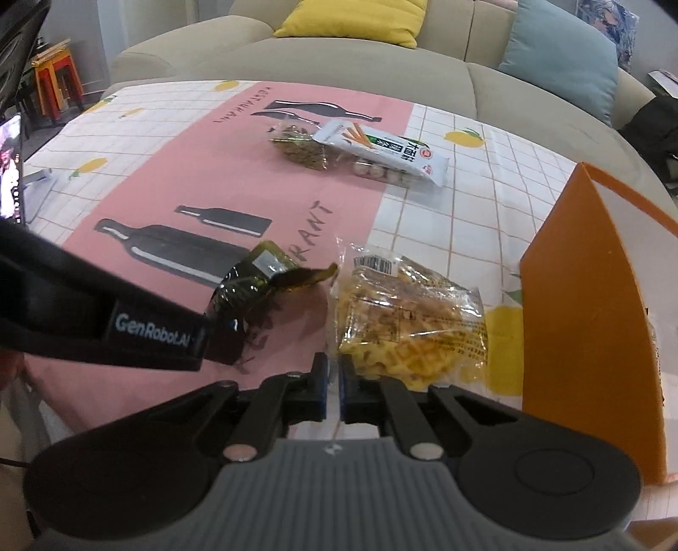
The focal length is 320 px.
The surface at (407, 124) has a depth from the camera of 41.0 centimeters.
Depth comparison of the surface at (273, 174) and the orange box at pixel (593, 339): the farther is the surface at (273, 174).
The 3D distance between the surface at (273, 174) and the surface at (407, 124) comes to 22.9 centimeters.
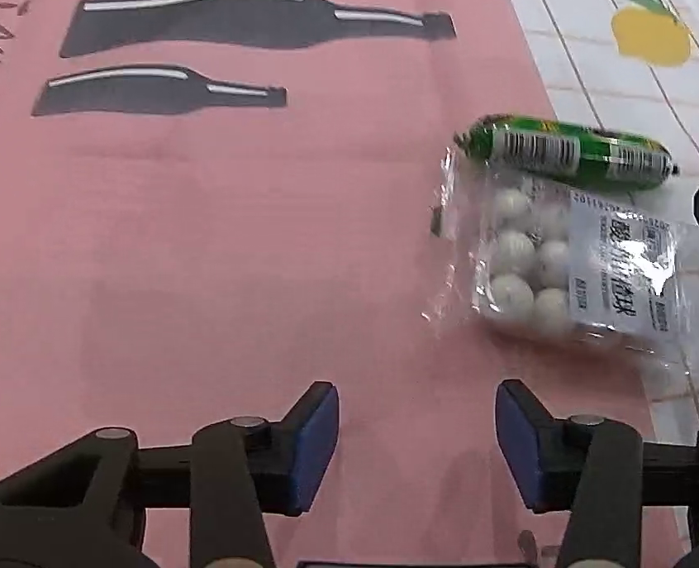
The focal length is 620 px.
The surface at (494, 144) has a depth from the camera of 20.5 centimeters.
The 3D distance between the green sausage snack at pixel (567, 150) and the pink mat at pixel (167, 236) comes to 14.2 centimeters.
